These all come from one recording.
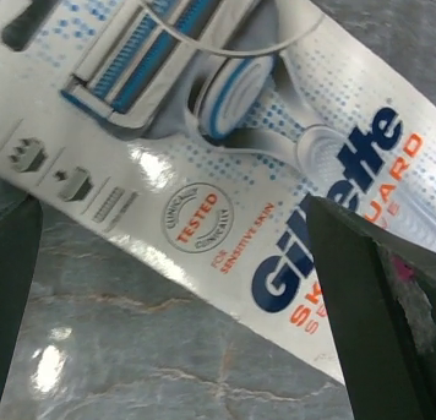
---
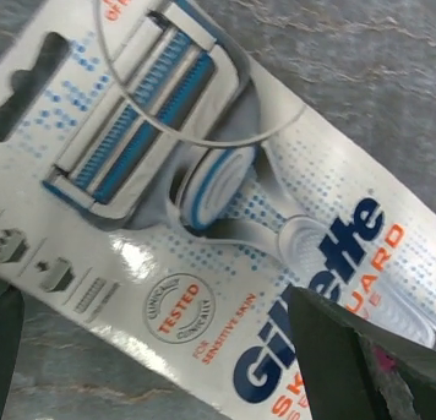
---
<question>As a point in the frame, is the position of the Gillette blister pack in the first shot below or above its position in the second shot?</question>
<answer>Above.</answer>
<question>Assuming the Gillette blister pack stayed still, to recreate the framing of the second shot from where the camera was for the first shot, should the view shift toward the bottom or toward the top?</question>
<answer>Toward the top.</answer>
